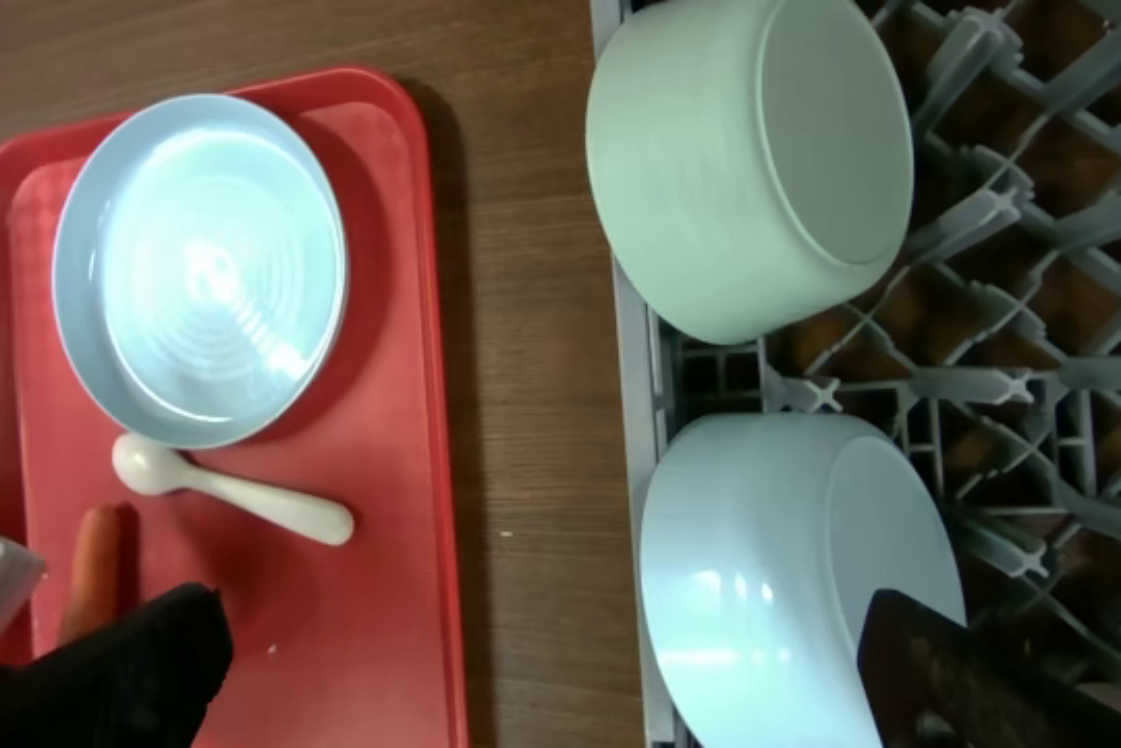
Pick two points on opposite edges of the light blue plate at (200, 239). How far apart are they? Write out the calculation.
Real span ≈ 18.4 cm
Edges: (199, 96), (199, 447)
Apparent span = 447 - 96 = 351 px
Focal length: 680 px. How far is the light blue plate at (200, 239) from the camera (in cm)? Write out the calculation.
Distance = focal length * real span / apparent span = 680 * 18.4 / 351 = 35.6 cm
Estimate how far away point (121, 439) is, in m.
0.376
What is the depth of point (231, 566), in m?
0.366
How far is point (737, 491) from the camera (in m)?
0.187
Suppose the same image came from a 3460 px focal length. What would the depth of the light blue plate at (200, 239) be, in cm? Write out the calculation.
Distance = focal length * real span / apparent span = 3460 * 18.4 / 351 = 181.4 cm
